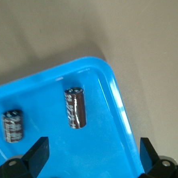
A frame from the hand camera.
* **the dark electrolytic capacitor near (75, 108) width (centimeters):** 2.7
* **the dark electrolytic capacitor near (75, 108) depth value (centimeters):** 23.4
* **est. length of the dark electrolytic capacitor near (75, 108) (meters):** 0.067
